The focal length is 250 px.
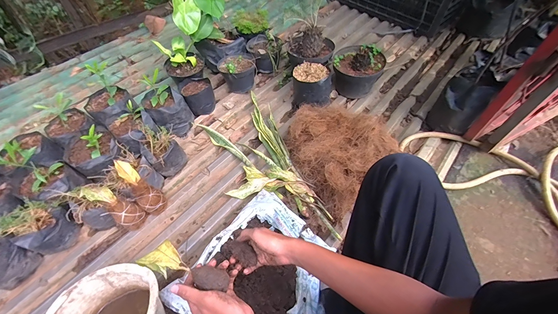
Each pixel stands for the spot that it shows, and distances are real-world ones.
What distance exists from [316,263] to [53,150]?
0.92 m

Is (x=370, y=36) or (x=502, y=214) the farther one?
(x=370, y=36)

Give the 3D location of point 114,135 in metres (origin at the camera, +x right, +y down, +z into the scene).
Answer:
(-0.563, -0.073, 0.845)

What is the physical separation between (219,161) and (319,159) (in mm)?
381

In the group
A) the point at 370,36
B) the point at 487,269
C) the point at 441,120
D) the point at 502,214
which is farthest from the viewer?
the point at 370,36

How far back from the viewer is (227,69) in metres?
1.04

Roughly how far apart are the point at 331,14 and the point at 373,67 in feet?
2.64

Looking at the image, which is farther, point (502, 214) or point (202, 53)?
point (202, 53)

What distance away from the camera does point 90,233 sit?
0.81m

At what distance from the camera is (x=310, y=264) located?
1.439ft

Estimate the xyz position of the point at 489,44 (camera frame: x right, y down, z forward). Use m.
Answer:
(1.160, -0.617, 1.353)

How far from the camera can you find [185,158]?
3.072 ft

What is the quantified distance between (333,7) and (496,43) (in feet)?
3.16

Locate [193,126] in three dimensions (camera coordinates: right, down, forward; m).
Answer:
(-0.355, -0.128, 1.021)

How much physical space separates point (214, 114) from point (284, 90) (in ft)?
1.12

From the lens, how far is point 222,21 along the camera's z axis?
5.248 ft

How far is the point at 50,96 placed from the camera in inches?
46.26

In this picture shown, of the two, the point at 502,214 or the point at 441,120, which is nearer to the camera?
the point at 502,214

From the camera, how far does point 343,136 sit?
84.8cm

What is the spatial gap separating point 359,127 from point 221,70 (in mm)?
627

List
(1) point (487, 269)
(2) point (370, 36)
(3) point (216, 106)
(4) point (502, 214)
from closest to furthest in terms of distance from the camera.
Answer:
(1) point (487, 269)
(4) point (502, 214)
(3) point (216, 106)
(2) point (370, 36)

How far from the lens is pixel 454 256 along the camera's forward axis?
393 mm

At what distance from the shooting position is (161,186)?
2.841 feet
